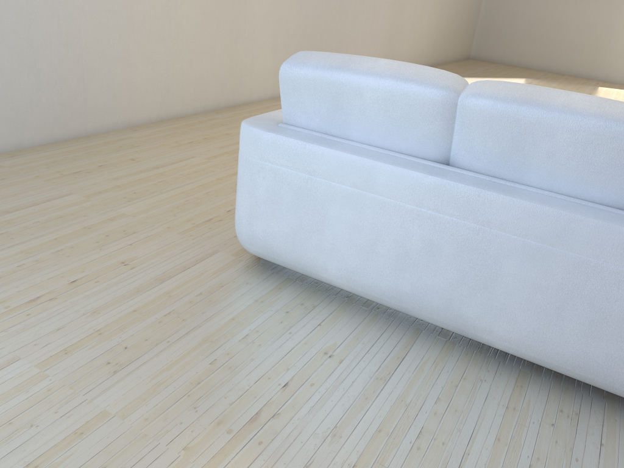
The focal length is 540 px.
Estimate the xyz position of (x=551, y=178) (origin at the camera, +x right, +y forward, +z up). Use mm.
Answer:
(708, 1595, 163)

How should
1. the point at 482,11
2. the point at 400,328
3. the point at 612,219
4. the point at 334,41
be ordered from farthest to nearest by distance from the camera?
the point at 482,11 → the point at 334,41 → the point at 400,328 → the point at 612,219

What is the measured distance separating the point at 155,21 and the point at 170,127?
718 mm

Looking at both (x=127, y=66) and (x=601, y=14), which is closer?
(x=127, y=66)

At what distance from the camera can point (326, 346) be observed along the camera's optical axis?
1755 millimetres

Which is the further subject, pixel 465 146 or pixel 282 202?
pixel 282 202

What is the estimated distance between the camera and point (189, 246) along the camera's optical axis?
2274 mm

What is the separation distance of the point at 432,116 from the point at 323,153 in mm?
375

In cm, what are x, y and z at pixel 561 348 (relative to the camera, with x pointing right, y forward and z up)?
(75, 162, -34)

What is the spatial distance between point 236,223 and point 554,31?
10399 mm

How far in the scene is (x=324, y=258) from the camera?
1.94 metres

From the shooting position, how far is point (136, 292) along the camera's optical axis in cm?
191

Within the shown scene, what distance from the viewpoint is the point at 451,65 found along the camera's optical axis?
9724 mm

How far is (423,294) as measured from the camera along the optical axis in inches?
70.5

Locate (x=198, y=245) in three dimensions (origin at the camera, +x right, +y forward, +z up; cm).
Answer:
(-48, 229, -5)

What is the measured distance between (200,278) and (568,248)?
127cm

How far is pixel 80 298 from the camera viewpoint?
1.84 meters

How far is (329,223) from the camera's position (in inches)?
74.3

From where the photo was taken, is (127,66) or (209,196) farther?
(127,66)

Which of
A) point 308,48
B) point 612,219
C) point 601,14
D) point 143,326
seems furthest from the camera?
point 601,14

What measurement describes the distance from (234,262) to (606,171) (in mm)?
1356

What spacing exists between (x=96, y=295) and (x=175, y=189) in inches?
42.0

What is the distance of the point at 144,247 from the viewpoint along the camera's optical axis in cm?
222
